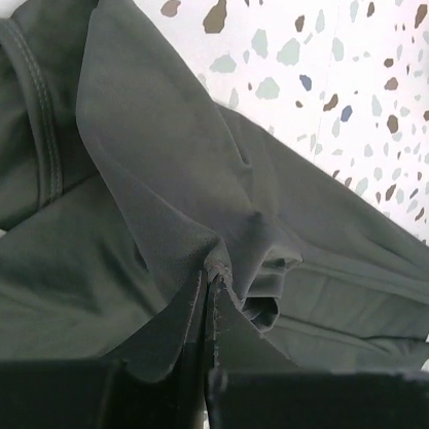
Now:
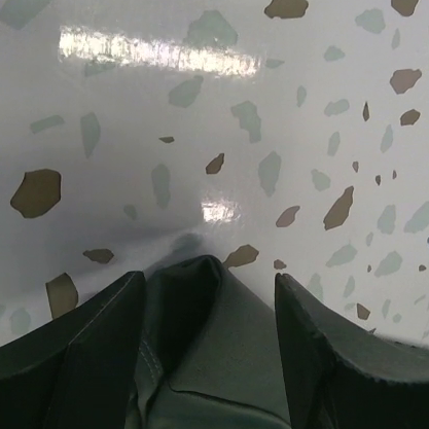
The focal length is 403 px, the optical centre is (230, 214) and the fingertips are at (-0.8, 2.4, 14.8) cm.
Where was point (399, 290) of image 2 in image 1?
[281, 120]
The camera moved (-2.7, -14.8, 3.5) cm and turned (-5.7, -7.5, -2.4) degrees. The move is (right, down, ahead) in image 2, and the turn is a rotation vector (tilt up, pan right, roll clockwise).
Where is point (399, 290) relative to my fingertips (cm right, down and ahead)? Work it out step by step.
Match in image 1: (281, 120)
Lens distortion: small
With the camera's turn undone = (281, 120) rotated by (5.7, 7.5, 2.4) degrees = (343, 77)
Shift in y = 77 − 290 = -213 px
Pixels from centre = 77 − 214 = -137 px
Depth = (focal length × move down − pixels from centre × move ahead) ÷ shift = (403 × (-14.8) − (-137) × 3.5) ÷ (-213) = (-5964.4 − (-479.5)) ÷ (-213) = -5484.9 ÷ (-213) = 25.8 cm
Right of the camera = (x − centre x) × depth ÷ focal length = (399 − 230) × 25.8 ÷ 403 = 10.8 cm
Down from the camera = (y − centre y) × depth ÷ focal length = (290 − 214) × 25.8 ÷ 403 = 4.9 cm
Offset = (right, down, depth) − fingertips = (10.8, 4.9, 25.8) − (-0.8, 2.4, 14.8) = (11.6, 2.5, 11.0) cm
Between the fingers? no
